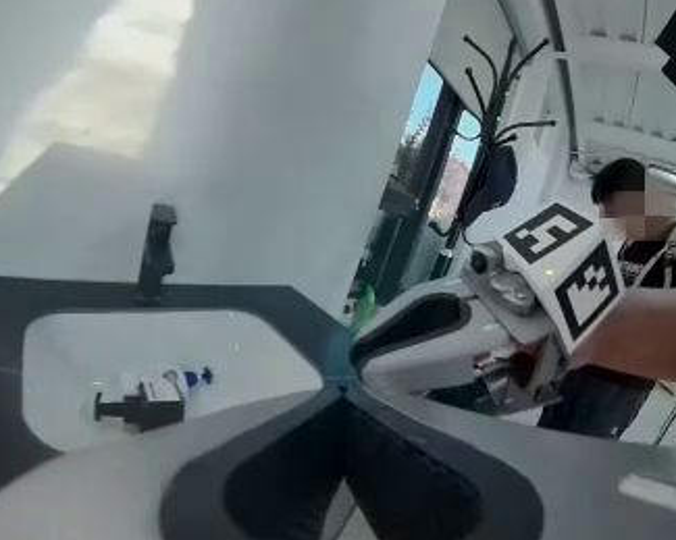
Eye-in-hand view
i need the depth for the spot at pixel <248, 198>
[1] 124.7 cm [2] 69.3 cm
-> 2
Depth to the spot at pixel <581, 171>, please.
[1] 555.8 cm [2] 212.4 cm [3] 343.6 cm
-> 3
Report the depth value at the spot at pixel <219, 36>.
[1] 49.0 cm [2] 249.4 cm [3] 84.3 cm [4] 145.0 cm
-> 1
Work out how far the spot at pixel <516, 318> is from the camera's viewpoint.
[1] 38.1 cm [2] 9.9 cm [3] 19.5 cm [4] 74.7 cm
-> 3
At what distance from the camera does the spot at pixel <123, 343> appear?
[1] 89.8 cm [2] 49.8 cm [3] 27.7 cm
-> 2
In three-dimensional space, how far apart are the spot at pixel <248, 198> and the spot at pixel <219, 36>?
[1] 75.7 cm [2] 35.0 cm
-> 2
